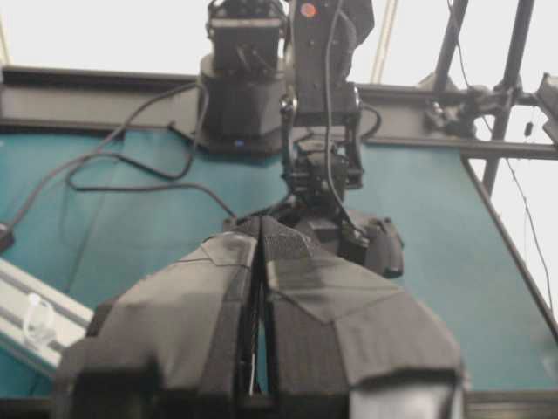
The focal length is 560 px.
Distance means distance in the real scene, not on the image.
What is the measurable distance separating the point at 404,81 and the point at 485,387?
122.7cm

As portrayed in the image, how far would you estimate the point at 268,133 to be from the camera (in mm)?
765

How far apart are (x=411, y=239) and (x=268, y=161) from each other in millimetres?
219

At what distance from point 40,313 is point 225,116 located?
1.234 ft

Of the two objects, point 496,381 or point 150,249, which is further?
point 150,249

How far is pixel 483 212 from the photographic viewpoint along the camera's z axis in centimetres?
68.1

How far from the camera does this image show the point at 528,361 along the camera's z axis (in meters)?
0.50

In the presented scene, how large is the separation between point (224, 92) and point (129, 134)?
0.500 ft

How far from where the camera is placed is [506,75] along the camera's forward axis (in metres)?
0.83

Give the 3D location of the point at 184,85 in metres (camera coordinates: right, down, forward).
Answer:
(-0.139, -0.198, 0.913)

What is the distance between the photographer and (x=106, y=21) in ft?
4.73

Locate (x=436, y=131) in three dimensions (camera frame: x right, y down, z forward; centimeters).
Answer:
(25.4, -11.3, 84.3)

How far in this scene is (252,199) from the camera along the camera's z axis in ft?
2.20

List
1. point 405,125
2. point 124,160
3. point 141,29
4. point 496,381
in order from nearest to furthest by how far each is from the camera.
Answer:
point 496,381 → point 124,160 → point 405,125 → point 141,29

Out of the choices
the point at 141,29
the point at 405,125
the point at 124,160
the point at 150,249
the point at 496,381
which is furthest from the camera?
the point at 141,29

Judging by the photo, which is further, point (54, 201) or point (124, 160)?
point (124, 160)

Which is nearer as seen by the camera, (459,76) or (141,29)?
(459,76)

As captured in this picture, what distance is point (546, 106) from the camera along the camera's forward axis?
88.6 centimetres

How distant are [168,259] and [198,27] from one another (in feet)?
3.35

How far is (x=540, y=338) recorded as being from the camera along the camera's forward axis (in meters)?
0.53

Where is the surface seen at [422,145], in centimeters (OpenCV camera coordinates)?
(21.9, -8.6, 79.3)

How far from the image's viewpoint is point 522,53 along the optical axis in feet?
2.65

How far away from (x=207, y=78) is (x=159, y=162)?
12.8 centimetres
